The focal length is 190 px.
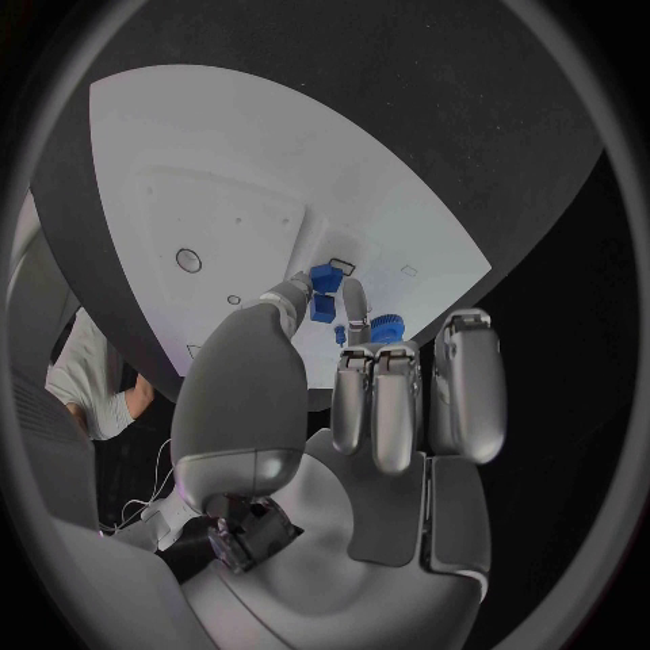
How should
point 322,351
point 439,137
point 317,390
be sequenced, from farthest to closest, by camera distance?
point 317,390 > point 322,351 > point 439,137

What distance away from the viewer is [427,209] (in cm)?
12.3

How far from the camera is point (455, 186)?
11.0 centimetres

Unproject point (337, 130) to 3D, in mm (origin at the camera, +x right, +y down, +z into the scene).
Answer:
(5, -88, 82)

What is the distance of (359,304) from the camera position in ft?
0.41

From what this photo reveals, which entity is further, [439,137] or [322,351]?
[322,351]

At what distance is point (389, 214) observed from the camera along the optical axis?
0.407ft

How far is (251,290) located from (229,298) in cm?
2.4

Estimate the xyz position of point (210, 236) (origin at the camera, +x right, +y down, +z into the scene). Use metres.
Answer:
(-0.081, -0.049, 0.107)

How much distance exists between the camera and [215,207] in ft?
0.31

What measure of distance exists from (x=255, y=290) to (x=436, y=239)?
16.6 centimetres

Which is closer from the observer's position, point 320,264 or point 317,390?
point 320,264

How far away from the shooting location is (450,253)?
0.16 meters

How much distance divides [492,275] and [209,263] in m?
0.33

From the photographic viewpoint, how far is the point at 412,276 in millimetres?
176

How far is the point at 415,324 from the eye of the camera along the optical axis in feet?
0.81

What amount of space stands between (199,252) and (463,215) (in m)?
0.22
